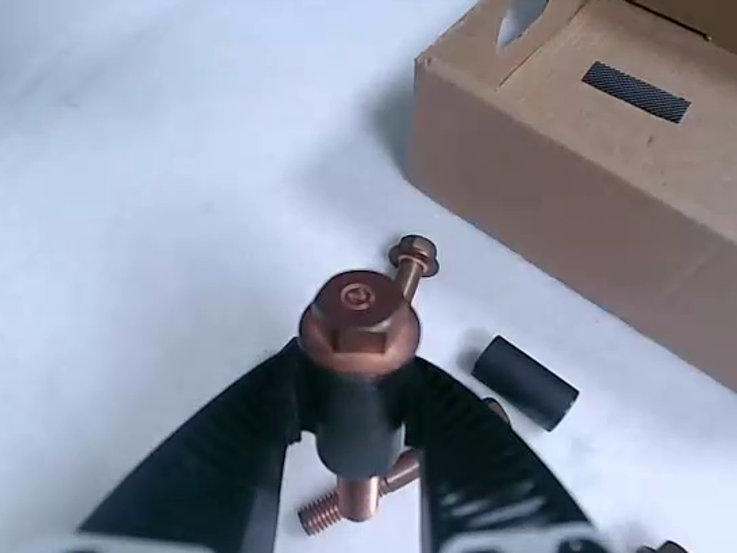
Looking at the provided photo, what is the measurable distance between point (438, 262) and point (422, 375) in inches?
5.00

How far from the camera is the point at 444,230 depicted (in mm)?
257

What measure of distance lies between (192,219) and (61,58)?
0.401ft

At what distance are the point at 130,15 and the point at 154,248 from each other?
0.148m

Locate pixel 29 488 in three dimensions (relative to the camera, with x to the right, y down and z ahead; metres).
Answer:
(-0.110, 0.069, 0.200)

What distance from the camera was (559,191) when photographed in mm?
209

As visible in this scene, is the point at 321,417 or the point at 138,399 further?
the point at 138,399

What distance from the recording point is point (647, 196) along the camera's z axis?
18.6 cm

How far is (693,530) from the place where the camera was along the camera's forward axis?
198 mm

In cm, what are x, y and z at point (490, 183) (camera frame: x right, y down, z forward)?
(4.6, -3.5, 23.1)

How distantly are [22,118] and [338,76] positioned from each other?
0.146 meters

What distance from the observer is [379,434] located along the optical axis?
4.84 inches

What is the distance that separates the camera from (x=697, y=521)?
0.654 feet

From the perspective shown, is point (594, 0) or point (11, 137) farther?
point (594, 0)

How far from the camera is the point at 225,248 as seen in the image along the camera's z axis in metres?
0.249

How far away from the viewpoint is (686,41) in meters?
0.318

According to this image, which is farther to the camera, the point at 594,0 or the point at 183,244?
the point at 594,0

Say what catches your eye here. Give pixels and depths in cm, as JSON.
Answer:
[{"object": "copper bolt", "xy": [359, 315], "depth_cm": 10.8}]
